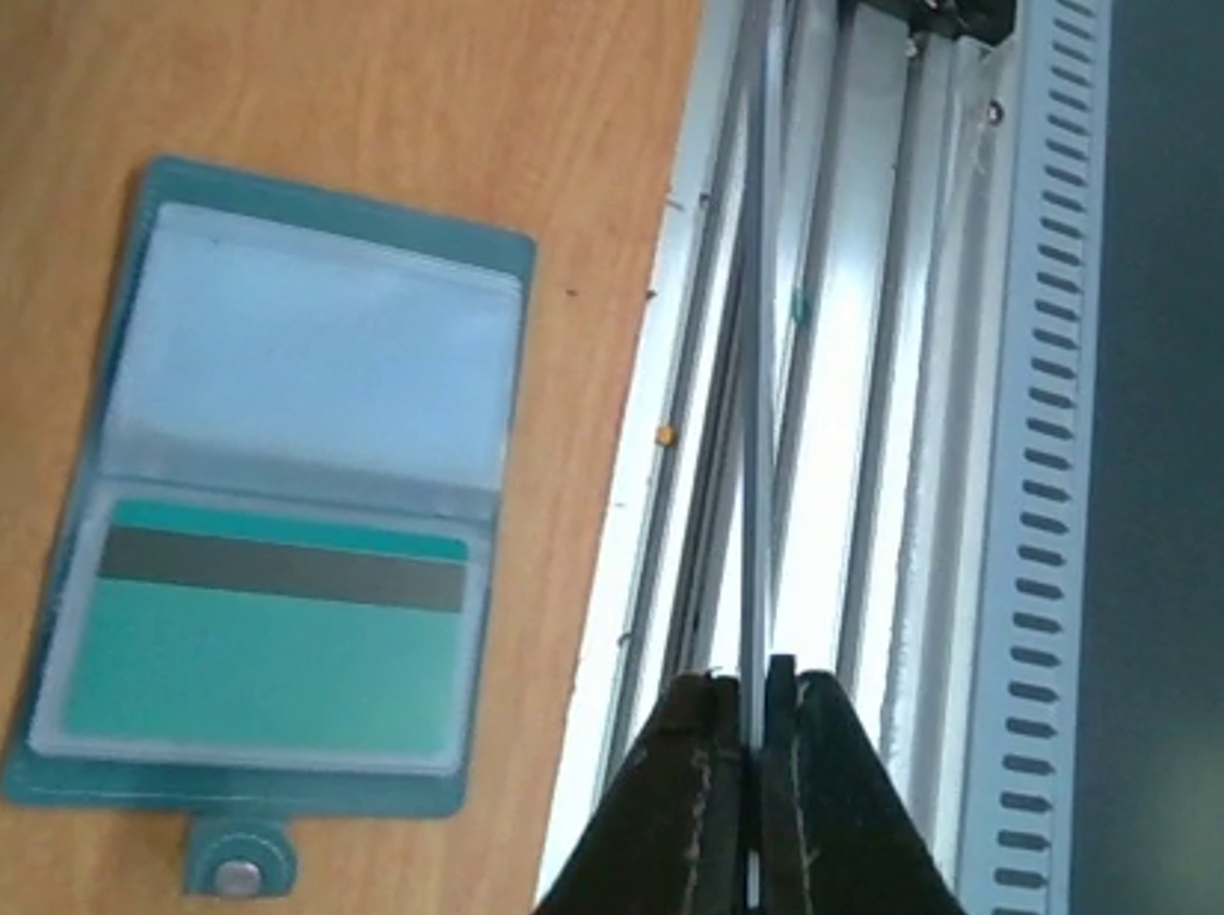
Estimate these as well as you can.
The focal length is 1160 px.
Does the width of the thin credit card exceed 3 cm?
yes
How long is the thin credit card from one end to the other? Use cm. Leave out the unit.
8.7
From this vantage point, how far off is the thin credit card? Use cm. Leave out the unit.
27.7
